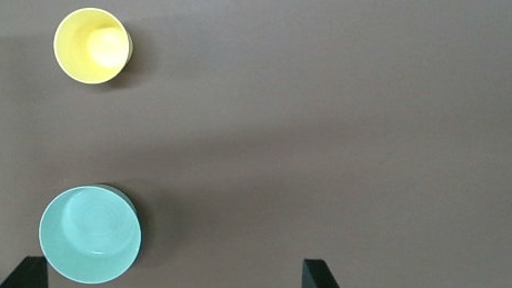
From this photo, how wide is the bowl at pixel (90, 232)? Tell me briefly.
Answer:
Something like 12.2 centimetres.
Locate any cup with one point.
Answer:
(92, 46)
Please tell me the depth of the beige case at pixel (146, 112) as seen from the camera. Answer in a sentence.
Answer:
I don't see any beige case in this image.
